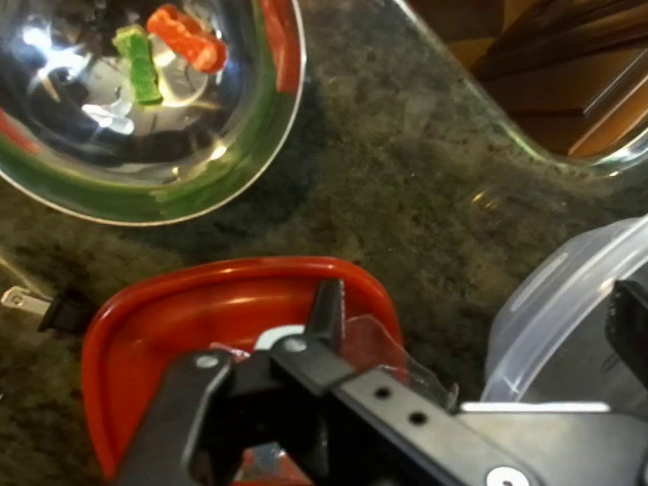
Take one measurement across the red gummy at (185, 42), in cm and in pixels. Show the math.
Physical size: about 1.6 cm
Edges: (176, 54), (199, 26)
Size in pixels = sqrt((199 - 176)^2 + (54 - 26)^2) = 36 px
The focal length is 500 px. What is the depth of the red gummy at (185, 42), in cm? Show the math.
Depth = focal length * physical size / size in pixels = 500 * 1.6 / 36 = 22.2 cm
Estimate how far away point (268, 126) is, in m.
0.184
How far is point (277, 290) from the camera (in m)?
0.240
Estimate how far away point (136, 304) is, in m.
0.225
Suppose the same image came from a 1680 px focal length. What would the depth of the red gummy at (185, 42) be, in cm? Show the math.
Depth = focal length * physical size / size in pixels = 1680 * 1.6 / 36 = 74.7 cm
